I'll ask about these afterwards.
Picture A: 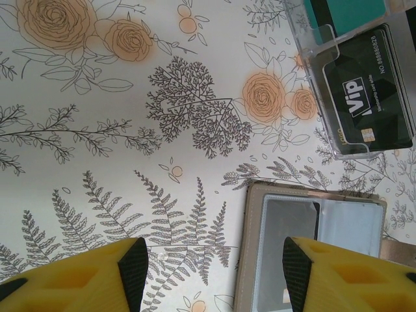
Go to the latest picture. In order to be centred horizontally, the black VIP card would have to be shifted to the left.
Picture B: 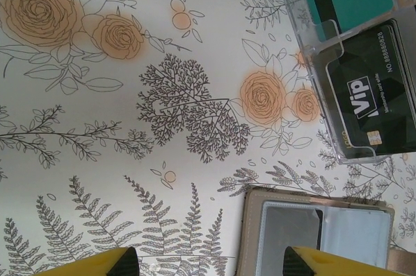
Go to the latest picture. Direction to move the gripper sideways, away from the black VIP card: left.
